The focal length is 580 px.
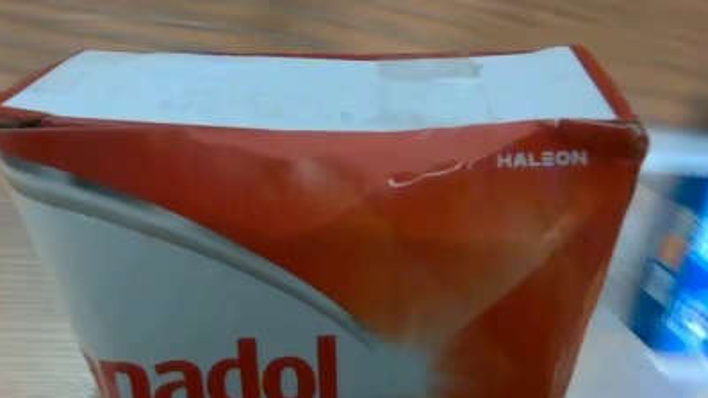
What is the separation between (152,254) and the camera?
5.9cm

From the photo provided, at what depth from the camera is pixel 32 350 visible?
27.0 cm

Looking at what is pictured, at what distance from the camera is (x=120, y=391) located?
0.06 metres

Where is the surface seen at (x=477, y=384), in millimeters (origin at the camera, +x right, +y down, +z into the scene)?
(15, 22, 69)

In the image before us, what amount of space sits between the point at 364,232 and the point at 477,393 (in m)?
0.03

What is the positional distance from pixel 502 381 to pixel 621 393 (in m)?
0.33

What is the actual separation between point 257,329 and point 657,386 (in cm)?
36.1

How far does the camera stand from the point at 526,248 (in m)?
0.06

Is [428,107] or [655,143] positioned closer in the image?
[428,107]

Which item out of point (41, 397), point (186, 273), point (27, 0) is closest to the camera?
point (186, 273)

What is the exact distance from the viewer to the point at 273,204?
0.06m

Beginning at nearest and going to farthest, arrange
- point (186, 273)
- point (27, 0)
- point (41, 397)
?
point (186, 273) < point (27, 0) < point (41, 397)

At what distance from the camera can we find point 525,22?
0.26 metres

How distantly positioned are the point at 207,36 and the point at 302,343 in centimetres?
20.4

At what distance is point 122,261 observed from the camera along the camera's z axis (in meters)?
0.06

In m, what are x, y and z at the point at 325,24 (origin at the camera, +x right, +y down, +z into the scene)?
(-0.012, -0.073, 0.249)

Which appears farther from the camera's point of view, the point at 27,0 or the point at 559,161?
the point at 27,0

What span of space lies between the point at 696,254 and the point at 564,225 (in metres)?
0.26

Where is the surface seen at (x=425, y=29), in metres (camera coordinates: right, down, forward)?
(0.031, -0.073, 0.257)

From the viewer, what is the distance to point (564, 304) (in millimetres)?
67

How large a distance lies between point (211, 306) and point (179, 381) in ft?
0.03

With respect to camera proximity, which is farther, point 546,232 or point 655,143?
point 655,143

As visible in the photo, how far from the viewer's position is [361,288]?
0.205 ft
